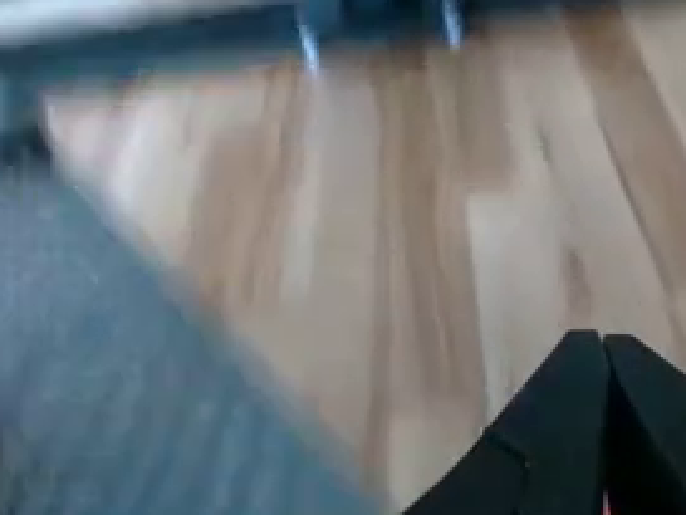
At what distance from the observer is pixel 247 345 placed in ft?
1.48

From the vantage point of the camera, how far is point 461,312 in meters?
0.42

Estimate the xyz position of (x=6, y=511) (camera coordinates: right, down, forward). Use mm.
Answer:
(-79, 62, 221)

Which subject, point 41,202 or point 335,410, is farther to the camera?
point 335,410

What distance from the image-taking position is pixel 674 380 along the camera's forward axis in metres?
0.08

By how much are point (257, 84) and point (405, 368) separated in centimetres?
33.2

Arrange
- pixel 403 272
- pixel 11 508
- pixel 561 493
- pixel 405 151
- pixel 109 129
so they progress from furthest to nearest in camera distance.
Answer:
pixel 109 129 → pixel 405 151 → pixel 403 272 → pixel 11 508 → pixel 561 493

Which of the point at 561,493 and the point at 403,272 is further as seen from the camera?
the point at 403,272

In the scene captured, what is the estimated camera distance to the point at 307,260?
19.26 inches

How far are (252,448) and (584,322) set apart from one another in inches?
9.21

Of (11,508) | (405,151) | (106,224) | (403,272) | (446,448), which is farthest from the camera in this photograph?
(405,151)

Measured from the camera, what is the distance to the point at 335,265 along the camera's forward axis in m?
0.48

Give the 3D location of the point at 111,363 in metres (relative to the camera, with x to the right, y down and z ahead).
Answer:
(-0.063, 0.030, 0.250)

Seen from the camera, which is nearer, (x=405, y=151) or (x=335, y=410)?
(x=335, y=410)

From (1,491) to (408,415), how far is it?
19.7 centimetres

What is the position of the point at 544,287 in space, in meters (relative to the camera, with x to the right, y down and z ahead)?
(0.107, 0.016, 0.423)

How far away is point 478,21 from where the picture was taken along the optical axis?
0.67 metres

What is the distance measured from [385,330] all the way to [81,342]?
19.7 cm

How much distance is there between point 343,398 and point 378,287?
0.07 m

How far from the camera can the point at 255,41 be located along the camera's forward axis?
2.260ft

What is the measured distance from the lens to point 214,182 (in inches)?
22.62

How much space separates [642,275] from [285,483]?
27.3 centimetres

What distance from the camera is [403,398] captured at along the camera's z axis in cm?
39.4
